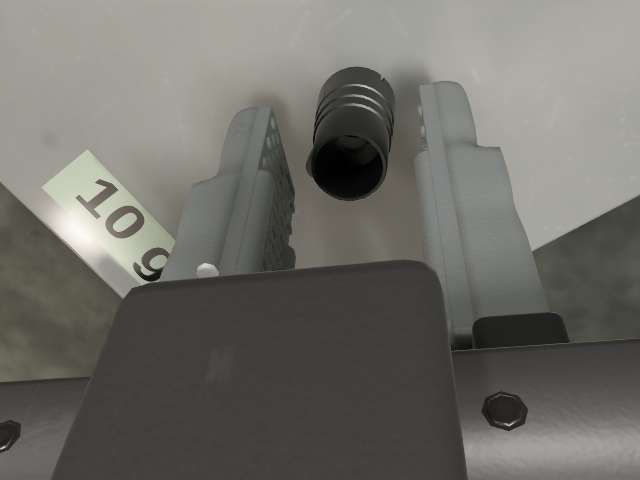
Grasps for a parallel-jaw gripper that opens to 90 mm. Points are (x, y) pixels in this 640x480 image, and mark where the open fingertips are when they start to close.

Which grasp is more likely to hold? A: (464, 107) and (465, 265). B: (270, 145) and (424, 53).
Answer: B

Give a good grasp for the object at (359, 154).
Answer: [[275, 109], [432, 126]]

